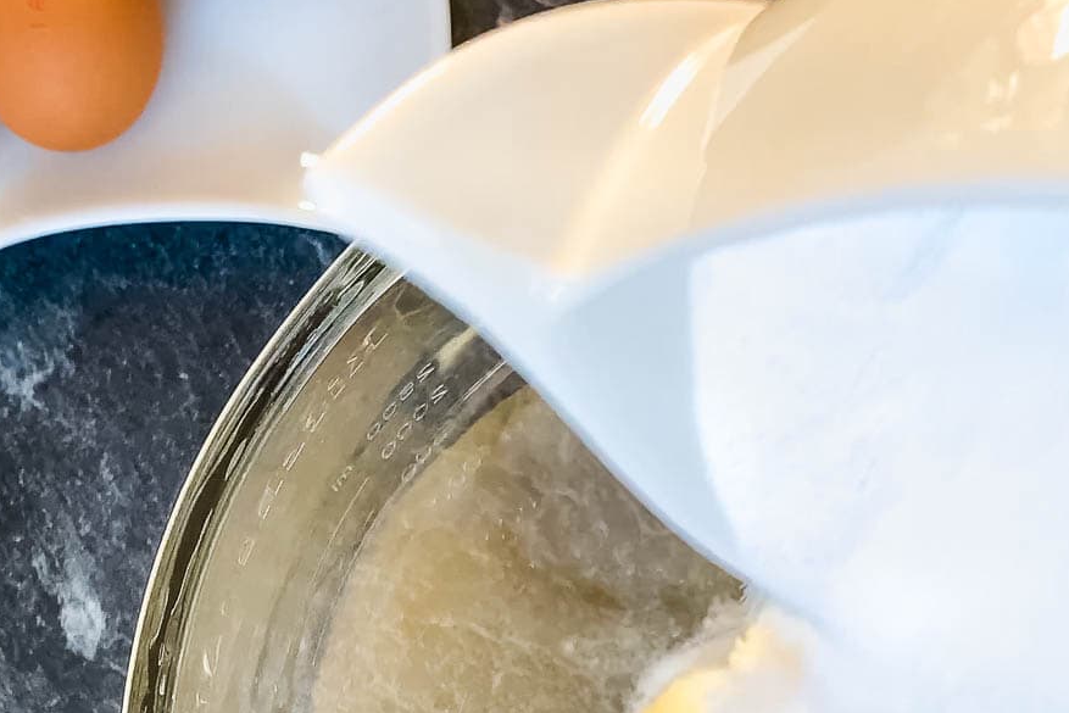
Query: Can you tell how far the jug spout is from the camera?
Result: approximately 28 centimeters
